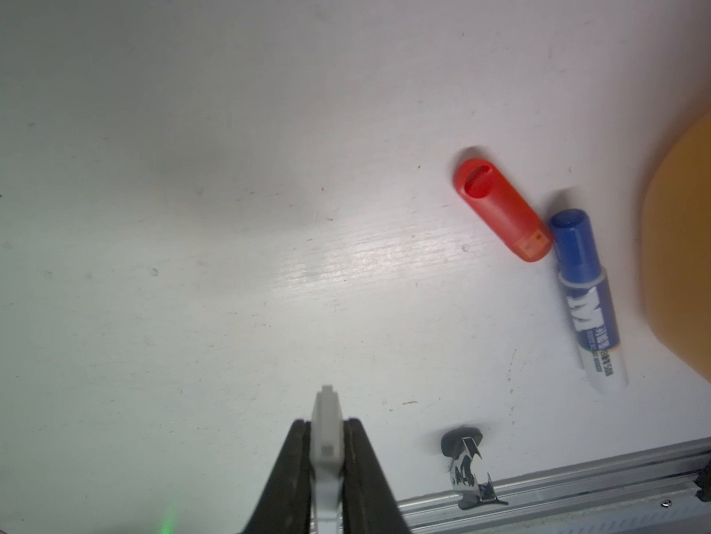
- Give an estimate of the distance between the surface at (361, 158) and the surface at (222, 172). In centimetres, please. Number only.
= 5.9
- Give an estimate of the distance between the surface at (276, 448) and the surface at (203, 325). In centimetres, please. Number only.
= 10.9
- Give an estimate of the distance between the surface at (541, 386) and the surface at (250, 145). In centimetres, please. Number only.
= 23.3
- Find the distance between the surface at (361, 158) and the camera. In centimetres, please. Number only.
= 12.7
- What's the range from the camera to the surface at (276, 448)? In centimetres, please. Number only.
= 20.9
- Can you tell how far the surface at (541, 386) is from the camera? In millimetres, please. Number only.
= 218
